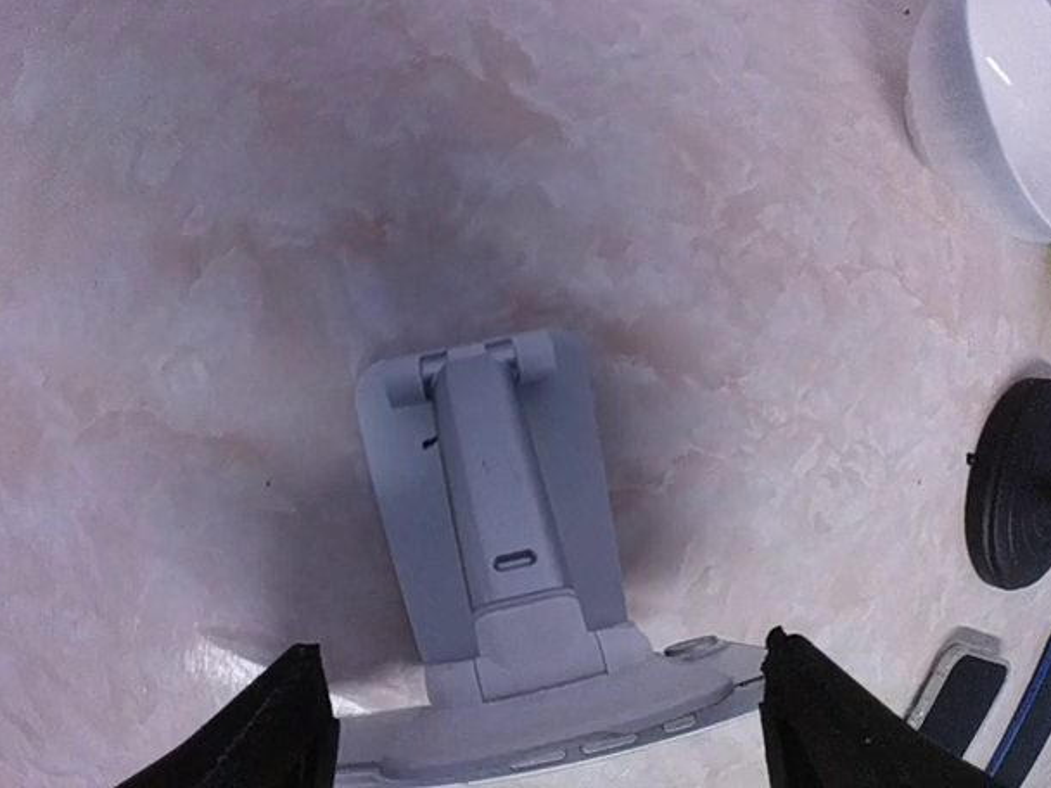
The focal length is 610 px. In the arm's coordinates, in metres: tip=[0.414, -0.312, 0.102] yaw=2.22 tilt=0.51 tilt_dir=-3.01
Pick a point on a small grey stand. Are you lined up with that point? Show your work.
Small grey stand: at (496, 507)
Spot straight below the gripper: (465, 536)
Error right in the image ≈ 0.000 m
Error up in the image ≈ 0.021 m
Image right, in the arm's axes = (cos(yaw), sin(yaw)) = (cos(2.22), sin(2.22)) = (-0.605, 0.797)
Image up, in the arm's axes = (-sin(yaw), cos(yaw)) = (-0.797, -0.605)
Move = error right × image right + error up × image up = 0.000 × (-0.605, 0.797) + 0.021 × (-0.797, -0.605) = (-0.017, -0.013) m
Goal = tip + move = (0.414, -0.312) + (-0.017, -0.013) = (0.397, -0.325) m
Distance to move = √((-0.017)² + (-0.013)²) = 0.021 m
Lined up (within 0.02 m)? 0.021 ≥ 0.02, so no
